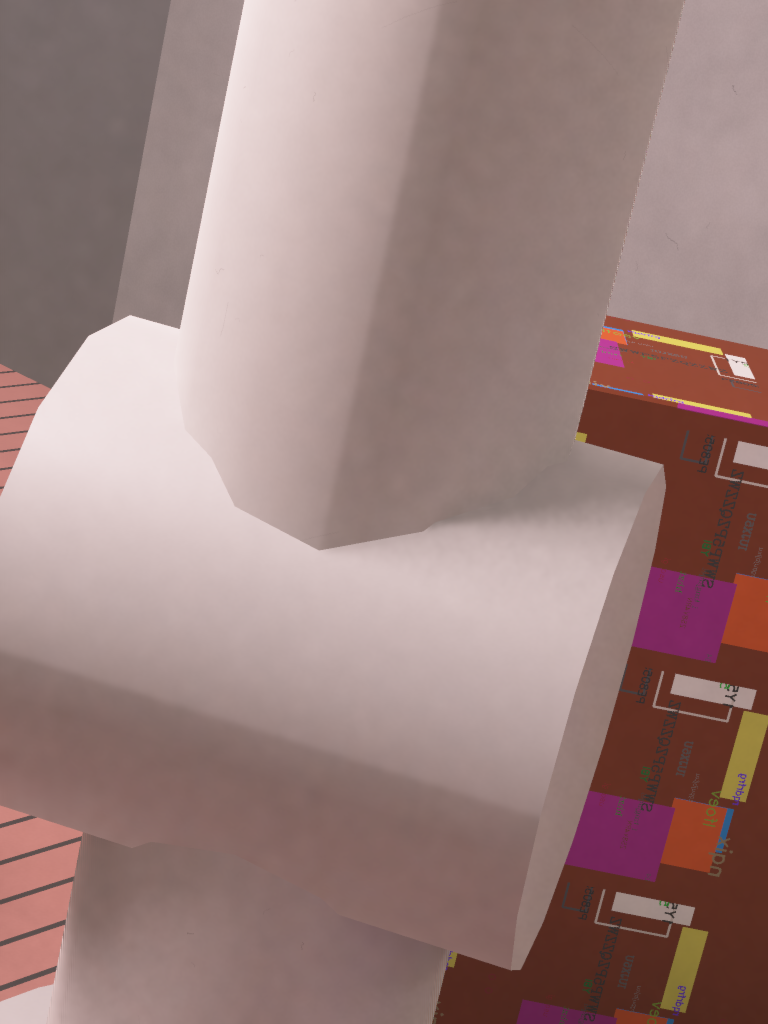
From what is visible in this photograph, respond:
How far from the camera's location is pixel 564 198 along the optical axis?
35.7cm

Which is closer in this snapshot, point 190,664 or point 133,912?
point 190,664

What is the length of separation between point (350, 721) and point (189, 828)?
3.6 centimetres

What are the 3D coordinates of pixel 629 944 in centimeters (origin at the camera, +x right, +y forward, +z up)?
(5.1, 51.2, -9.1)

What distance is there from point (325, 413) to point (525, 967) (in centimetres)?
19.2

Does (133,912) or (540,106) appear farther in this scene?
(133,912)

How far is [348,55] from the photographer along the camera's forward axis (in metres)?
0.349

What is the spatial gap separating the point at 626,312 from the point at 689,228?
49 millimetres

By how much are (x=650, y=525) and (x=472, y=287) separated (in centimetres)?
6.7

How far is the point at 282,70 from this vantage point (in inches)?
14.05

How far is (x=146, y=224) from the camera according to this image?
124.5 cm

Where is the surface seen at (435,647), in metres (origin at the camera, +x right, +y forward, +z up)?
(0.008, 0.359, -0.020)

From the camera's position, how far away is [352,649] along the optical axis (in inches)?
14.25

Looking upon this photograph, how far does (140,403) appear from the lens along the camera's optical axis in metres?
0.382

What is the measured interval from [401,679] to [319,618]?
0.015 m

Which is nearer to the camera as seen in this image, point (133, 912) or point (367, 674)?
point (367, 674)

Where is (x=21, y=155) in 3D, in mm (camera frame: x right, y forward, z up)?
(-414, 2794, 408)

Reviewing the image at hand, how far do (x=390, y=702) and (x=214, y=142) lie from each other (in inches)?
34.56

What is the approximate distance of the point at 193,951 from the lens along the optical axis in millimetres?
390

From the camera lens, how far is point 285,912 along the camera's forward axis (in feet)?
1.267

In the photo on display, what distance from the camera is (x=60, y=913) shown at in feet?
1.864
